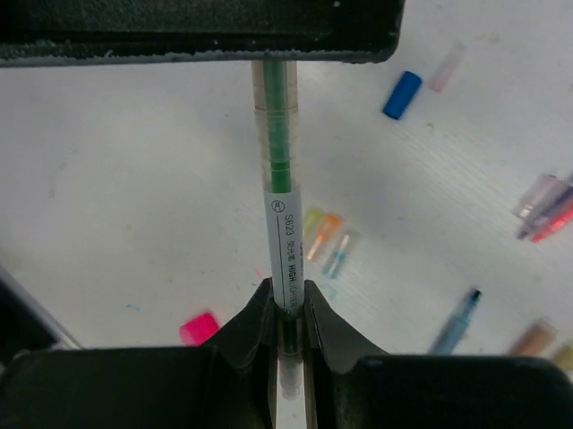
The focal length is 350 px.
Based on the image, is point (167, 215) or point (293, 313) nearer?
point (293, 313)

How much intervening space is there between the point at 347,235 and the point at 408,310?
0.075 meters

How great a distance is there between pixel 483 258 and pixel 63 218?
0.382m

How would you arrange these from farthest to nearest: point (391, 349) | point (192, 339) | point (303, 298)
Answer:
point (192, 339), point (391, 349), point (303, 298)

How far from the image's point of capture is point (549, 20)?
0.225 meters

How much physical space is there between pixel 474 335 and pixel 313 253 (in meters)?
0.135

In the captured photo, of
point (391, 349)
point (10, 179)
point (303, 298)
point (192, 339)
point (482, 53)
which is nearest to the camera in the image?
point (303, 298)

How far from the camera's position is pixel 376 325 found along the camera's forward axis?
280 mm

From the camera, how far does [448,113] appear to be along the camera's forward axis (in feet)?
0.811

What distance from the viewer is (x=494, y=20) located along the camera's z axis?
0.233 m

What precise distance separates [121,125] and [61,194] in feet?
0.327

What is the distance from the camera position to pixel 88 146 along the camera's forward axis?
13.01 inches

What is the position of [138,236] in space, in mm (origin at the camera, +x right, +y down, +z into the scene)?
(-145, 15, 328)

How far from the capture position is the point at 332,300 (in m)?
0.287

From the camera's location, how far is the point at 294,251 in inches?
3.79

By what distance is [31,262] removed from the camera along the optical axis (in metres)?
0.368

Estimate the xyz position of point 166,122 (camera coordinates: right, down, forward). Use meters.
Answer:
(-0.110, -0.085, 0.306)

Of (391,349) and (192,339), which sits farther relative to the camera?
(192,339)

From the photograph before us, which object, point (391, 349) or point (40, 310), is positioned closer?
point (391, 349)

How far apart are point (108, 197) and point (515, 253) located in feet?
1.134

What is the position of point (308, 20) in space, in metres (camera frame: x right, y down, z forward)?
(0.003, -0.035, 0.060)

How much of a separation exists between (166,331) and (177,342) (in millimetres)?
16

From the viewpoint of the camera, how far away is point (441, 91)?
24.6 centimetres
